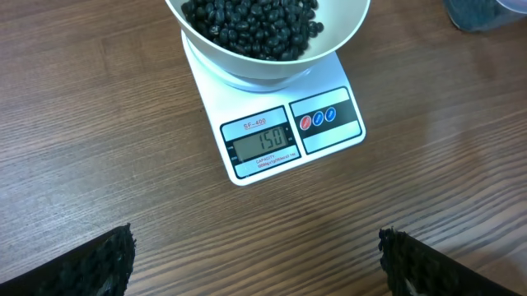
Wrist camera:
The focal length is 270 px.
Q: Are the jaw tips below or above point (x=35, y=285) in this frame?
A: Above.
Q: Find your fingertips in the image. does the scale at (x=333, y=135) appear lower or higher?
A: Higher.
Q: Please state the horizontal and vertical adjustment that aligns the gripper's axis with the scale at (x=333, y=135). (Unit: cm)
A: Right by 7.2 centimeters; down by 3.7 centimeters.
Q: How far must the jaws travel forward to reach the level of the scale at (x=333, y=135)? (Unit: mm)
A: 183 millimeters.
